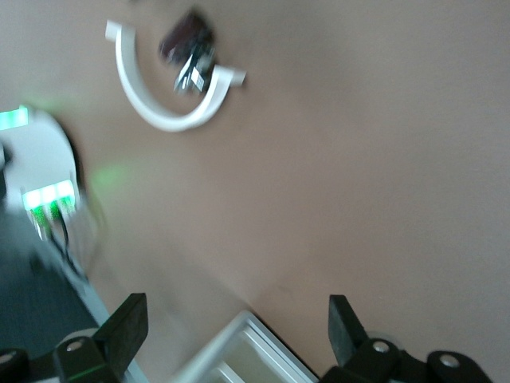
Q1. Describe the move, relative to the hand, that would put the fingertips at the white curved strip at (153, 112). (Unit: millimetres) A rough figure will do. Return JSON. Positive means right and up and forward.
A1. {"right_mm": -124, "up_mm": 148, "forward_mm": 244}

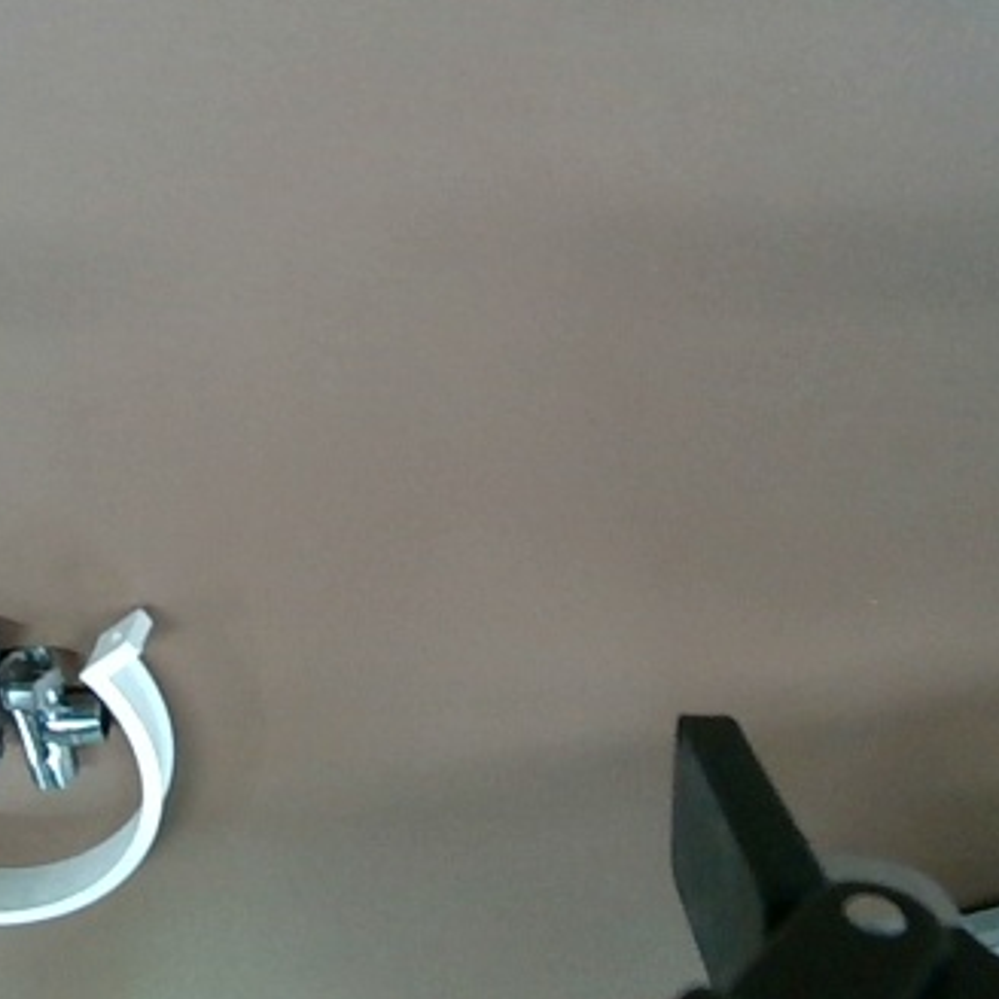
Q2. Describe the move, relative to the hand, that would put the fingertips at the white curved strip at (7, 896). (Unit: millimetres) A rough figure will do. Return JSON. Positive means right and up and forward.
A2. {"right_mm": -159, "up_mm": -210, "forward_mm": 324}

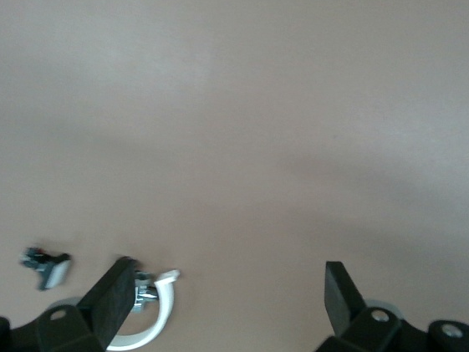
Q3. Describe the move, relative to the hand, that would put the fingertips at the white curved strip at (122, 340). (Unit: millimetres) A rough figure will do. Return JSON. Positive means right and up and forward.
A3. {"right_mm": -187, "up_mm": -250, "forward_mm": 311}

